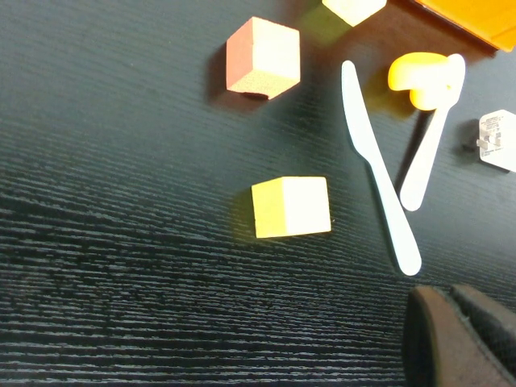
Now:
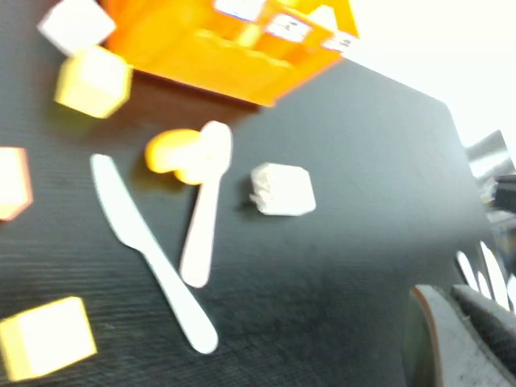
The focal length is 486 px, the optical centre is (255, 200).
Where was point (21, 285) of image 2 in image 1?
[271, 159]
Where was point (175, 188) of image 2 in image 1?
[404, 111]
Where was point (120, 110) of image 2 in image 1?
[369, 23]
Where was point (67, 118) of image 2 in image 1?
[326, 21]
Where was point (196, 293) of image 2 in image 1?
[408, 216]
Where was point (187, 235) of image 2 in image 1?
[408, 160]
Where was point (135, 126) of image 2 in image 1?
[380, 42]
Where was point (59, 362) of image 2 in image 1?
[304, 228]
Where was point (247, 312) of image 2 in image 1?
[451, 252]
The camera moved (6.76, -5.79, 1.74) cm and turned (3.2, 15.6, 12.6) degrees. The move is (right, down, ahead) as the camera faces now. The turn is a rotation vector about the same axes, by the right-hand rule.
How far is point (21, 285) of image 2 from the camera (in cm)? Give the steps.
Match in image 1: (271, 159)
Lens distortion: small
Without the rotation = (271, 159) rotated by (-3.2, -15.6, -12.6) degrees = (131, 198)
Shift in x = 131 - 21 = 110 px
Pixels from centre = 131 - 255 = -124 px
Depth = (focal length · move right - pixels from centre · move ahead) / shift = (486 · 6.76 - (-124) · 1.74) / 110 = (3285.36 - (-215.76)) / 110 = 3501.12 / 110 = 31.8 cm
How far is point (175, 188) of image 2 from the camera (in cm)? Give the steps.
Match in image 1: (404, 111)
Lens distortion: small
Without the rotation = (404, 111) rotated by (-3.2, -15.6, -12.6) degrees = (249, 127)
Shift in x = 249 - 175 = 74 px
Pixels from centre = 249 - 255 = -6 px
Depth = (focal length · move right - pixels from centre · move ahead) / shift = (486 · 6.76 - (-6) · 1.74) / 74 = (3285.36 - (-10.44)) / 74 = 3295.8 / 74 = 44.5 cm
